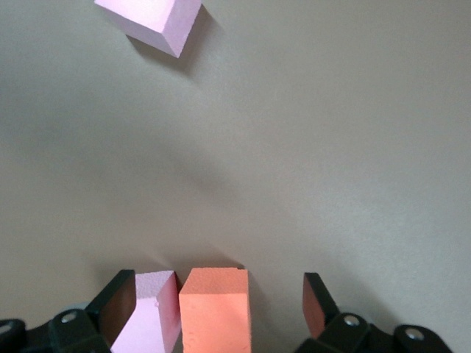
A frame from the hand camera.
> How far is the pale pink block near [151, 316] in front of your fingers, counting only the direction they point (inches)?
About 3.1 in, forward only.
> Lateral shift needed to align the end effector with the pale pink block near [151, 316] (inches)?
Approximately 2.6 in to the left.
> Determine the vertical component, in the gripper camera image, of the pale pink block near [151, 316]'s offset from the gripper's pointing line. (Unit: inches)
Nudge it 2.6 in down.
